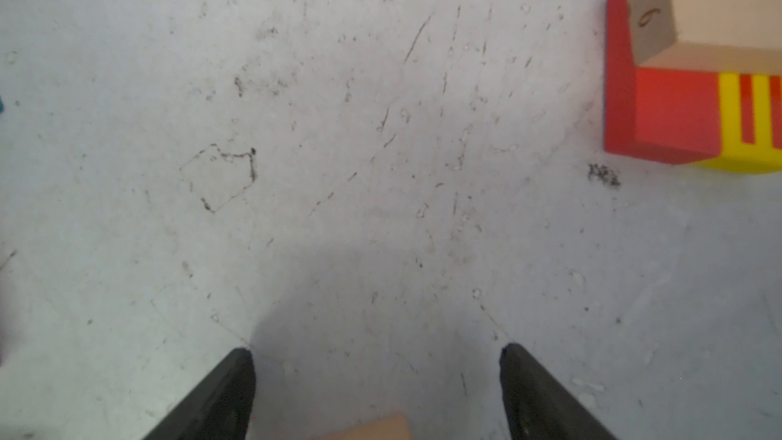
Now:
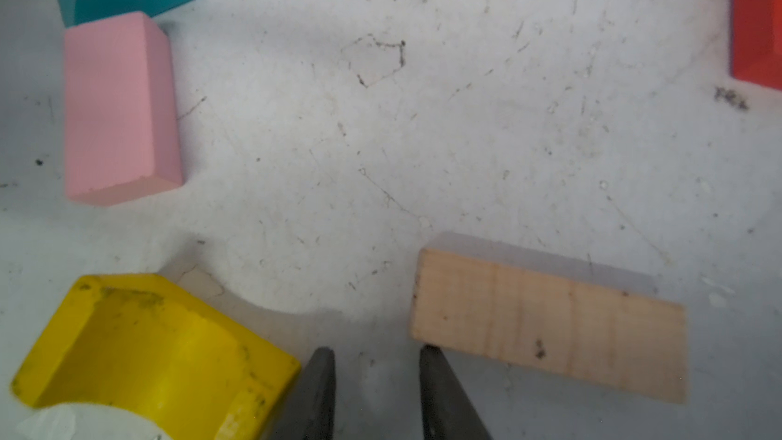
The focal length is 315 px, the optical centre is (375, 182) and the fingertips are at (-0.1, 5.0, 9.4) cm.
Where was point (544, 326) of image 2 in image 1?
out of view
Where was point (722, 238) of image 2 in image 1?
[592, 333]
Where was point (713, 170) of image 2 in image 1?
[585, 259]
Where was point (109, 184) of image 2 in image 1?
out of view
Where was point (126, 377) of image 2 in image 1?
out of view
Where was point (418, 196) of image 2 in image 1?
[279, 338]
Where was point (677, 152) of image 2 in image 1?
[550, 245]
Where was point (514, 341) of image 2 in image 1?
out of view
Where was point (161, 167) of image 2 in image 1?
out of view
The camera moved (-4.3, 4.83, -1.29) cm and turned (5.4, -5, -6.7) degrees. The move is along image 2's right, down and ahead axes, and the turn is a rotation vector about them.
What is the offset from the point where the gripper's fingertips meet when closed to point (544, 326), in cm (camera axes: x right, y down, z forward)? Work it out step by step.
Same point in image 1: out of view, so can't triangulate
Depth by eye ≈ 8.8 cm
Right of the camera ≈ 4.7 cm
Down from the camera ≈ 3.8 cm
From the fingertips = (right, down, depth) - fingertips = (4.7, 3.8, 8.8) - (-0.1, 5.0, 9.4) = (4.8, -1.2, -0.6) cm
Is that point where the fingertips would close? maybe
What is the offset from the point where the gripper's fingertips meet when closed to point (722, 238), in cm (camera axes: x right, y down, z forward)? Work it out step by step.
Same point in image 1: (592, 333)
Lens distortion: small
Without the rotation = (592, 333) rotated by (-5.4, 5, 6.7) degrees = (626, 413)
Parallax in y = 413 - 238 = 175 px
Pixels from centre = 413 - 182 = 231 px
Depth = (focal length · move down - pixels from centre · move ahead) / parallax = (315 · 4.83 - 231 · (-1.29)) / 175 = (1521.45 - (-297.99)) / 175 = 1819.44 / 175 = 10.4 cm
Right of the camera = (x - centre x) · depth / focal length = (722 - 375) · 10.4 / 315 = 11.5 cm
Down from the camera = (y - centre y) · depth / focal length = (238 - 182) · 10.4 / 315 = 1.8 cm
From the fingertips = (right, down, depth) - fingertips = (11.5, 1.8, 10.4) - (-0.1, 5.0, 9.4) = (11.6, -3.2, 1.0) cm
Is that point where the fingertips would close? no
